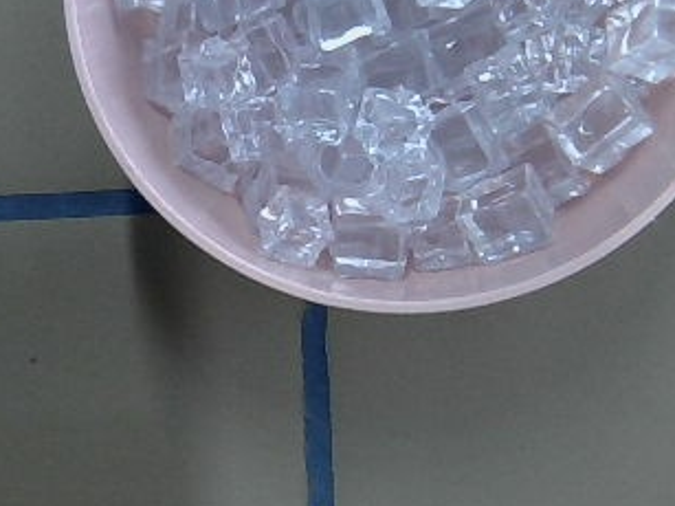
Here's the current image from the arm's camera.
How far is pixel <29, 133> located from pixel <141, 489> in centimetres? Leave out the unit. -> 14.7
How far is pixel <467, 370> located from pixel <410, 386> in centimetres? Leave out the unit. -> 2.2
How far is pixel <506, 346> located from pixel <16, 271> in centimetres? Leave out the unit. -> 19.2
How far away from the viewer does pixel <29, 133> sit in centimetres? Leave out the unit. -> 39.4
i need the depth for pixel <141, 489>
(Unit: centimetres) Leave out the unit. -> 38.5
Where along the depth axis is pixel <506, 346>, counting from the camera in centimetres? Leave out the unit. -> 39.5
